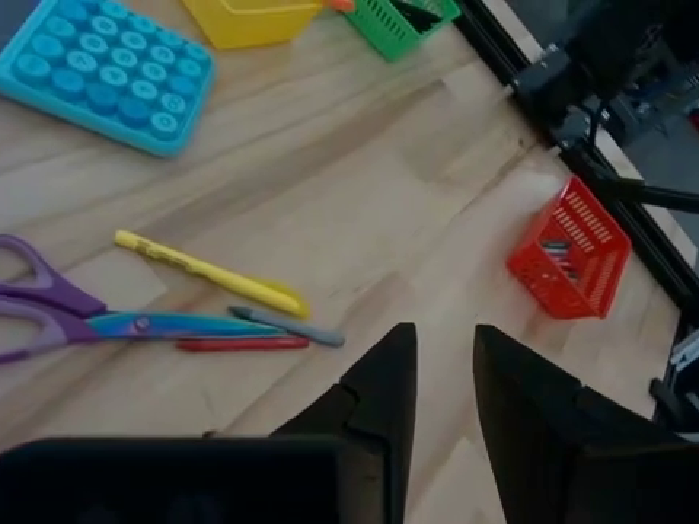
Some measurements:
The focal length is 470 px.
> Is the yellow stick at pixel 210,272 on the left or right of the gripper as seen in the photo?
left
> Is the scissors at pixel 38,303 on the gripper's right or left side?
left
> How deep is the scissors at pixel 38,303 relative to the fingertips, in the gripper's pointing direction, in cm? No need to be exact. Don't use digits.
fourteen centimetres
